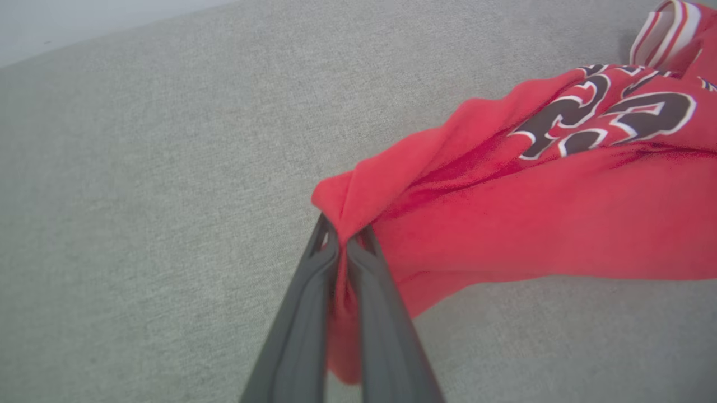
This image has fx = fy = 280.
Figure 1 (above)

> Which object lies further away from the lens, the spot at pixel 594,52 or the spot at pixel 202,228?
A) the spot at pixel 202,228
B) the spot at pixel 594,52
B) the spot at pixel 594,52
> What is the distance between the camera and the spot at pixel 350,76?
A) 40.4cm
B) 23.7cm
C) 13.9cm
B) 23.7cm
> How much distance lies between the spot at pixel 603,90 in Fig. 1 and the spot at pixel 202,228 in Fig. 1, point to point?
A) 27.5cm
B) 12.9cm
A) 27.5cm
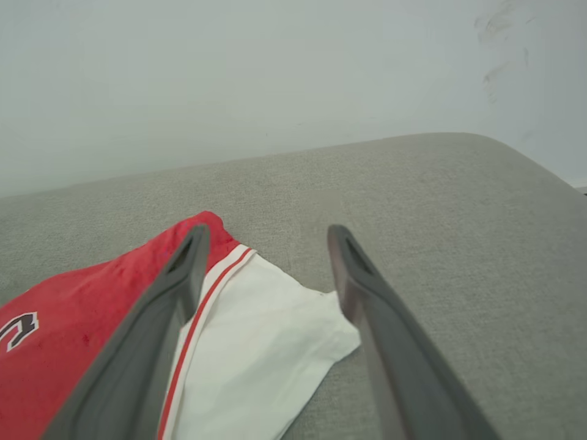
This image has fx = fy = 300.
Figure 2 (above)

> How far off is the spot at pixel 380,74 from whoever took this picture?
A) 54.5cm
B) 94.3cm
A) 54.5cm
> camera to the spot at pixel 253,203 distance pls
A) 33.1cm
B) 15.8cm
A) 33.1cm
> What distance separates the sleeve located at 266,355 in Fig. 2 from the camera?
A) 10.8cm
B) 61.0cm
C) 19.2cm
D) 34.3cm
C) 19.2cm
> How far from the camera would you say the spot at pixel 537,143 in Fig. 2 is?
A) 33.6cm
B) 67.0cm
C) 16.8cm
B) 67.0cm
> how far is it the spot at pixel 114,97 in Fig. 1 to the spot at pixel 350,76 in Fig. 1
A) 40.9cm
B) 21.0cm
B) 21.0cm
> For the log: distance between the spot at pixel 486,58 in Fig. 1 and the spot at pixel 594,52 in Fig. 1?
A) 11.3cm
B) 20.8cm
A) 11.3cm
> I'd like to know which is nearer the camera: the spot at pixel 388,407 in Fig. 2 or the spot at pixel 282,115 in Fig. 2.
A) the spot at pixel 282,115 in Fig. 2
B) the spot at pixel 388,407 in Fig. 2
B) the spot at pixel 388,407 in Fig. 2
